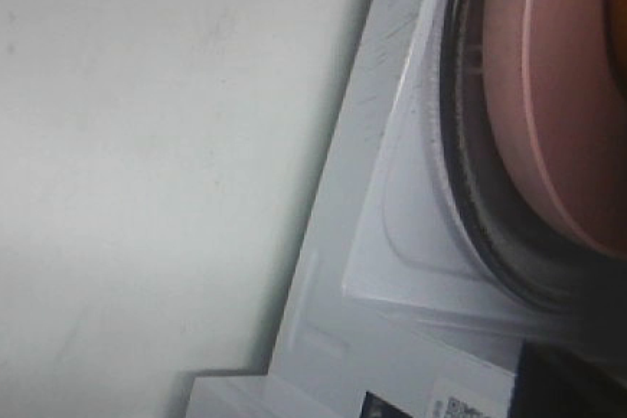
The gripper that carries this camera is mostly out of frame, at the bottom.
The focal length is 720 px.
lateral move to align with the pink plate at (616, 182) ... 0.166m right.
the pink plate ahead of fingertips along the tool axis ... 0.199m.
